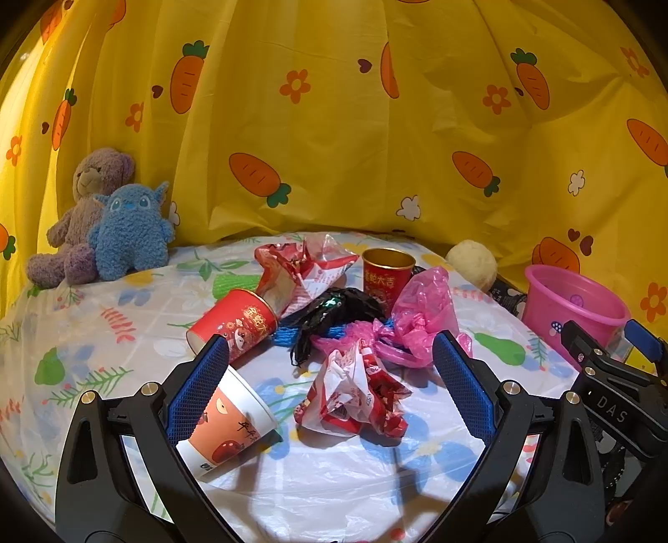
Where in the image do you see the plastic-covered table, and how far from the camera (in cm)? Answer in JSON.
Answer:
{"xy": [334, 480], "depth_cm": 14.2}

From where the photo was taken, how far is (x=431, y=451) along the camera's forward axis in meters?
0.16

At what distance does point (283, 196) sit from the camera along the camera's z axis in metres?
0.58

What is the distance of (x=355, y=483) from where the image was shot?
0.459 feet

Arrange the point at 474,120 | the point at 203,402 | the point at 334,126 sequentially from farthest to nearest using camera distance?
the point at 474,120
the point at 334,126
the point at 203,402

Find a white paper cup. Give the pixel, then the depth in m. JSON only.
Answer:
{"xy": [230, 430], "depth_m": 0.133}

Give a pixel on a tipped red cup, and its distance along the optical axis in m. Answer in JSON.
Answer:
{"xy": [234, 324], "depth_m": 0.239}

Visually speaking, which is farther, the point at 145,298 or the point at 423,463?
the point at 145,298

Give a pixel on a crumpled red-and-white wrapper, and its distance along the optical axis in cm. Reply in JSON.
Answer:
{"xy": [355, 393], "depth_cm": 16.2}

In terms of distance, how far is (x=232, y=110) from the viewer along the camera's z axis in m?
0.45

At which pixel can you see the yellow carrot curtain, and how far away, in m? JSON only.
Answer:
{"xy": [334, 125], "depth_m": 0.462}

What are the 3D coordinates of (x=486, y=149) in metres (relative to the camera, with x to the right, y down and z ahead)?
(0.421, -0.315, 0.541)

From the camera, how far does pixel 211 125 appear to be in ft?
1.29

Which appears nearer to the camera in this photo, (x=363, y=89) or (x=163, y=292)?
(x=163, y=292)

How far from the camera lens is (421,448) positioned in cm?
16.6

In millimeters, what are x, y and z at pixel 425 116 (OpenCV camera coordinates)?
(238, -374, 525)

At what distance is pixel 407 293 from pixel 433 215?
38.4 cm

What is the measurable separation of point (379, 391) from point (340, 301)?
11.2cm

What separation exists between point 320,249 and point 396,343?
17.1 centimetres

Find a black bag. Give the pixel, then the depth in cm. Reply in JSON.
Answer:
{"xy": [334, 313], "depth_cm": 26.1}

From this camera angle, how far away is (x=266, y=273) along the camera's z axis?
0.33 meters

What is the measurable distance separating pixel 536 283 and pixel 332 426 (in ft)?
1.17

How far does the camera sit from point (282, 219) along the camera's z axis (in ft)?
1.95
